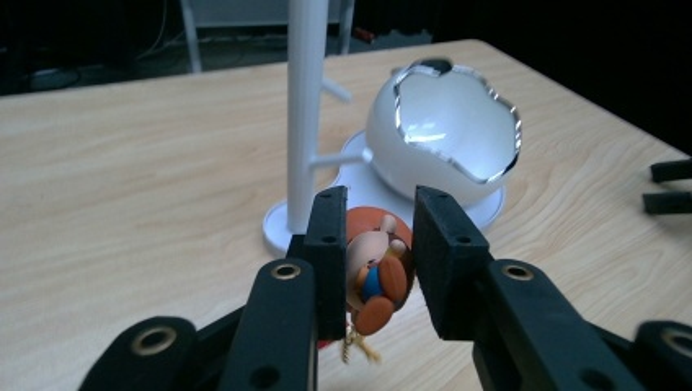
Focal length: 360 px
**Question:** How far away from the viewer does the spot at pixel [376, 140] sit (cm)? Round it. Reply in plain English.
**Answer:** About 29 centimetres from the camera.

**Question:** Assess if the spot at pixel [250, 116] is at a larger distance from the camera than the spot at pixel [452, 93]. (Y/N)
**Answer:** Y.

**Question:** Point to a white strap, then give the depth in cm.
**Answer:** I don't see a white strap.

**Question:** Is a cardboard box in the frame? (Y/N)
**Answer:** N.

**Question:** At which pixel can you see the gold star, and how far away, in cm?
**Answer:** This photo doesn't show any gold star.

